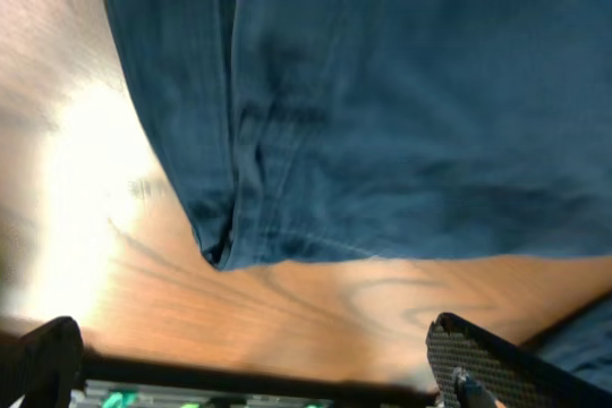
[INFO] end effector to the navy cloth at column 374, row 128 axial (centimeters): 11.1
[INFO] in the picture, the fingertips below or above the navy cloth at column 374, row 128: below
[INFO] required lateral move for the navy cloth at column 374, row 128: right
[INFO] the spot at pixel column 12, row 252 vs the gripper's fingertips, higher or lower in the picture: higher
